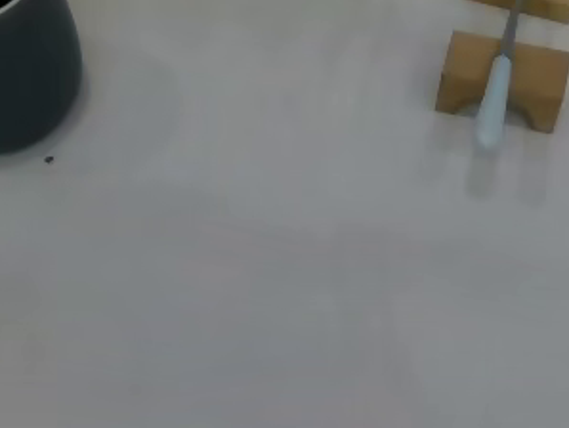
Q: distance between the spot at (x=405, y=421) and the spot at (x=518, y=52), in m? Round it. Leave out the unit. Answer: 0.19
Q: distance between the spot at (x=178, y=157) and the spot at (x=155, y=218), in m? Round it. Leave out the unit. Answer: 0.04
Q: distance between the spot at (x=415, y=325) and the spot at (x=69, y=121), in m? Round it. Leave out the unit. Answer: 0.20
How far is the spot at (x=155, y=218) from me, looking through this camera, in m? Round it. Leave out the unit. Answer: 0.55
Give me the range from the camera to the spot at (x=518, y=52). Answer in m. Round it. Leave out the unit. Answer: 0.57
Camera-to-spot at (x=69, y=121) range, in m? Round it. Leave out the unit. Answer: 0.58
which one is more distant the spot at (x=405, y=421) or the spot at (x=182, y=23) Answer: spot at (x=182, y=23)
